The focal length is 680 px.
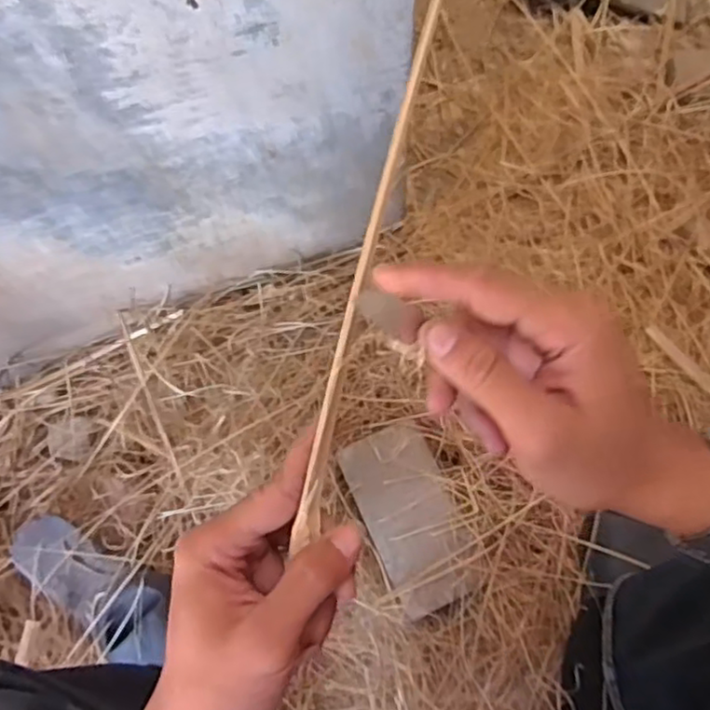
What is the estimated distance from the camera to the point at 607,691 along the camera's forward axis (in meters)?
0.647

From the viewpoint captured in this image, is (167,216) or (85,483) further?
(85,483)

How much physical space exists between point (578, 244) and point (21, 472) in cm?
79.9

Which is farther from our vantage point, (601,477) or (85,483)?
(85,483)

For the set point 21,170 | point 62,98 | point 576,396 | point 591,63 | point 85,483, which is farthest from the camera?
point 591,63

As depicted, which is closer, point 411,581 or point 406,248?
point 411,581

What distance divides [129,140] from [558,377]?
1.584ft

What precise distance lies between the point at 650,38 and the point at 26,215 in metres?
0.946

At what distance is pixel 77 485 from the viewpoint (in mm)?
861

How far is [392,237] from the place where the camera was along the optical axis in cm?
89.5

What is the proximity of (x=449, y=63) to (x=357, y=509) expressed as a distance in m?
0.693

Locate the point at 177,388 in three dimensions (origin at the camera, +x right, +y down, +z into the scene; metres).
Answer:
(-0.232, 0.043, 0.891)

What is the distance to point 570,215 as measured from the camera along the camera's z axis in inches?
37.27

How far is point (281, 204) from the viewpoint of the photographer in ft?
2.590

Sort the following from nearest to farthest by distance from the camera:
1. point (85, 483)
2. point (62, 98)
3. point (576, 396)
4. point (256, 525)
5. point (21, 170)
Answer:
point (576, 396)
point (256, 525)
point (62, 98)
point (21, 170)
point (85, 483)

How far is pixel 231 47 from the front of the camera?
55.7 centimetres

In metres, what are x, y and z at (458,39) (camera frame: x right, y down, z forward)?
(0.161, -0.488, 1.055)

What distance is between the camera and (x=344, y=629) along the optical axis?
0.787m

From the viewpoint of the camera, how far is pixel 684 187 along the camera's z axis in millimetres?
936

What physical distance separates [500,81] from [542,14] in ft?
0.532

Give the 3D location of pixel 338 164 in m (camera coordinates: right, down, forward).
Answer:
(-0.018, -0.211, 0.753)

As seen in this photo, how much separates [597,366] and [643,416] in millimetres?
29

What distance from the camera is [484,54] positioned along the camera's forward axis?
3.481 feet
